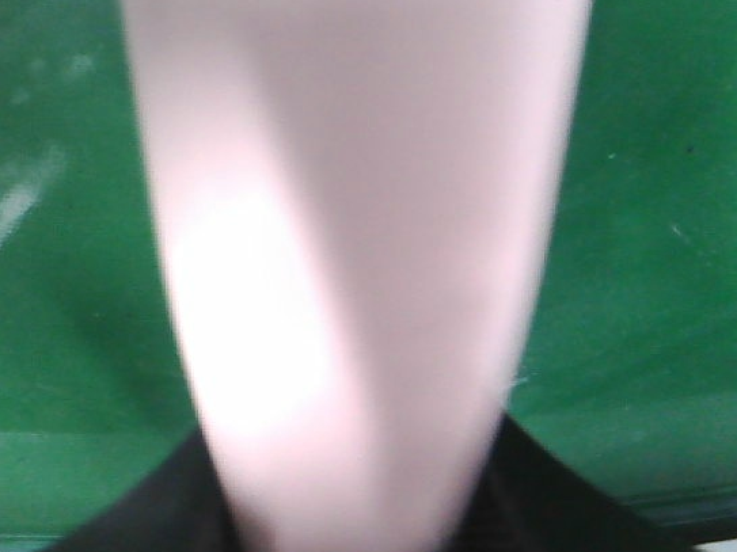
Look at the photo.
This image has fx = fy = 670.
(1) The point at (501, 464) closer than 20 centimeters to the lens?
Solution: Yes
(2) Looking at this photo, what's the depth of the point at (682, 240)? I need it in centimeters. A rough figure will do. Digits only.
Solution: 15
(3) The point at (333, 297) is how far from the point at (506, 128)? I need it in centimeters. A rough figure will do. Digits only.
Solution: 4
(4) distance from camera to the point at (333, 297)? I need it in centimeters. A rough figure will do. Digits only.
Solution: 8
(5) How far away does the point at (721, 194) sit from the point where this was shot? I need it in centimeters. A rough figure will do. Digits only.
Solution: 15
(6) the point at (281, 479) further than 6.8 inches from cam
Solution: No
